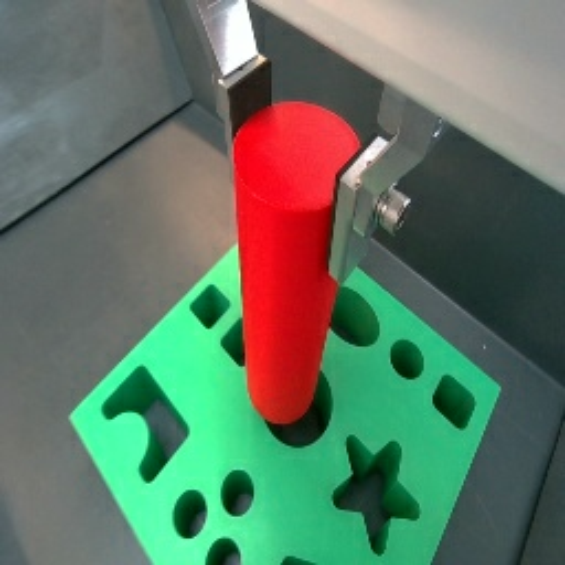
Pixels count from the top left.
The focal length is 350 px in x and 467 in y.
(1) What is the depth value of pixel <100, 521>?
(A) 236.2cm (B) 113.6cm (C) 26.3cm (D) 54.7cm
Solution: (C)
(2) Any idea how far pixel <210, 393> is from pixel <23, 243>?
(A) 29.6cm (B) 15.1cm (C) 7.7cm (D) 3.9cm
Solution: (A)
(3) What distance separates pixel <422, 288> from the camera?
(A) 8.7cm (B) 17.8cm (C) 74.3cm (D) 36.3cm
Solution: (D)
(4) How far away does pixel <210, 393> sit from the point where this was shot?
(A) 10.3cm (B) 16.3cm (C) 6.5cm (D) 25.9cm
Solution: (D)
